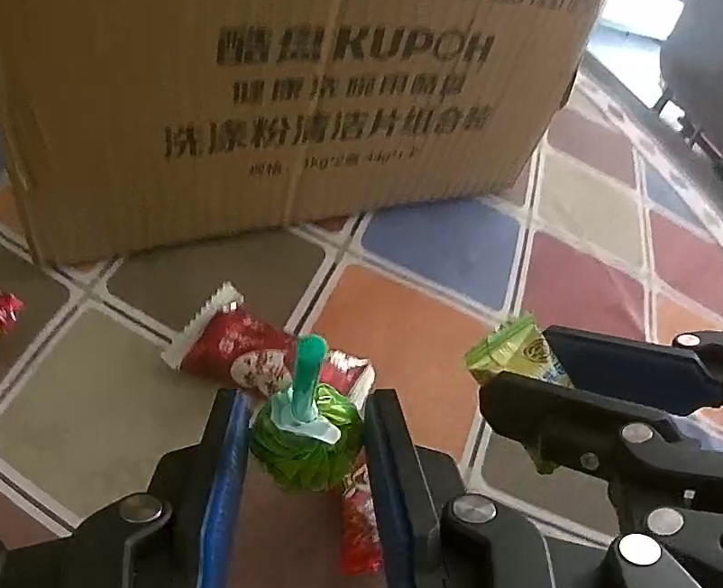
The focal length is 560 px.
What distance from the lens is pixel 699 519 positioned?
0.269 feet

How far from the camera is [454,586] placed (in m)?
0.072

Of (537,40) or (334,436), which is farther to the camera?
(537,40)

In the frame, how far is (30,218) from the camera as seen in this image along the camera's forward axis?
16.3cm

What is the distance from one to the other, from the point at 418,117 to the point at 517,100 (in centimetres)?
5.0

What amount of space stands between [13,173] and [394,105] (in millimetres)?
134

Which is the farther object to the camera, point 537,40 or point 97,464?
point 537,40

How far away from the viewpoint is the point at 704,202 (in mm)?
346

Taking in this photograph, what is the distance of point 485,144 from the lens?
238 millimetres

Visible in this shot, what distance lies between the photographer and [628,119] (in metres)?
0.389

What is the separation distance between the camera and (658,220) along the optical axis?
0.312m

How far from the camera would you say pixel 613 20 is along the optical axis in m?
2.470

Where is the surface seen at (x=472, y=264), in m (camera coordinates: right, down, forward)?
(0.050, -0.013, 0.247)

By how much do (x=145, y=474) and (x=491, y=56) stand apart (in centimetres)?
19.0

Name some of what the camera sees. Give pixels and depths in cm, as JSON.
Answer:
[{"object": "green lollipop", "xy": [307, 437], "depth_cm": 11.7}, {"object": "red packet", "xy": [360, 523], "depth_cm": 15.2}]

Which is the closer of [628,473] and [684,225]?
[628,473]

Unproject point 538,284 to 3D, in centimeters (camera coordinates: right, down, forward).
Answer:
(8.3, -0.4, 24.9)

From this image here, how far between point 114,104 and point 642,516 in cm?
16.8
